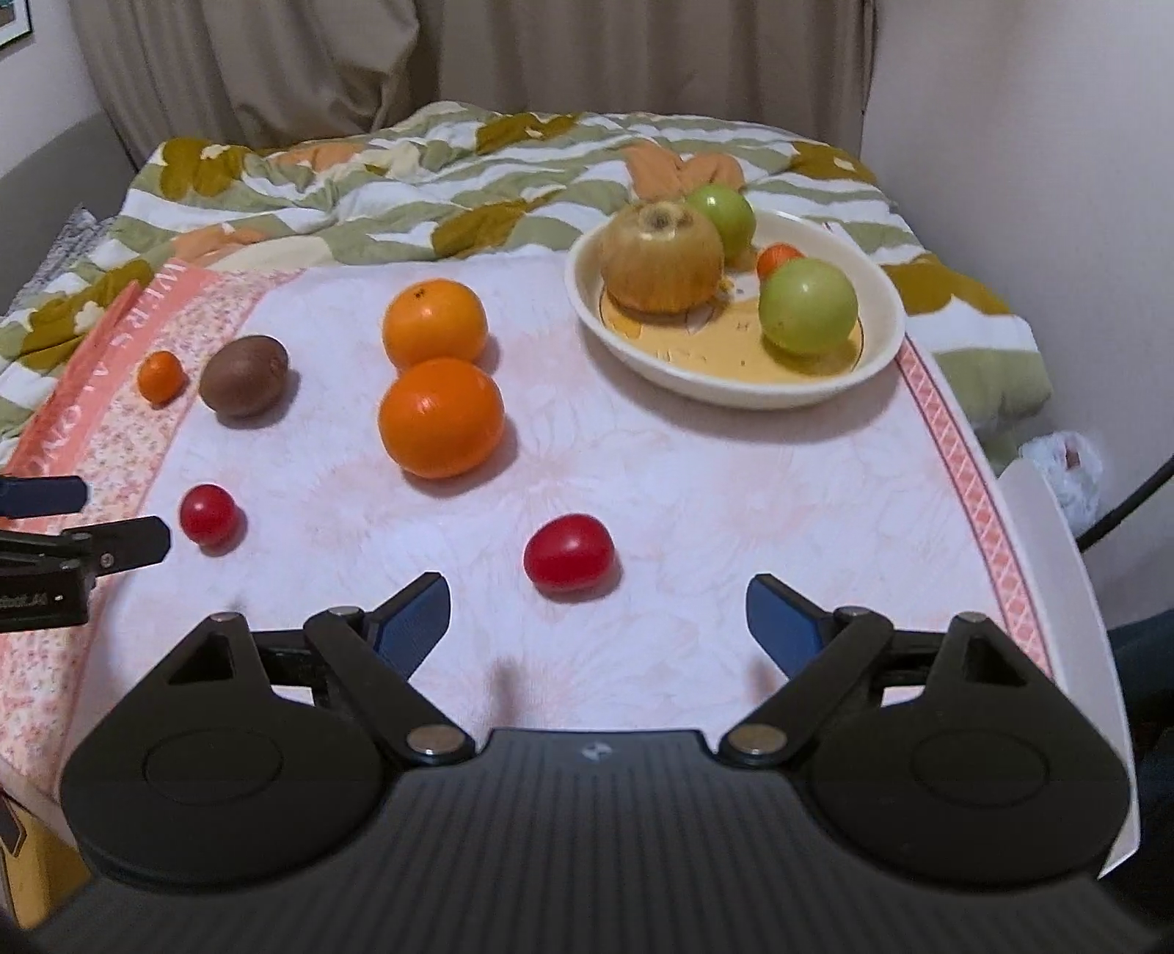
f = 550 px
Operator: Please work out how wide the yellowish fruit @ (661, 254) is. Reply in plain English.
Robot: 7.2 centimeters or so.
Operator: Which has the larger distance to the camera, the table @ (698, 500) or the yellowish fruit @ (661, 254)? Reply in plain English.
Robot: The yellowish fruit lies farther out.
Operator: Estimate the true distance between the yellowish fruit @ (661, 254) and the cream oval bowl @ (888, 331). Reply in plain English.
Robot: I'd say 13.5 centimeters.
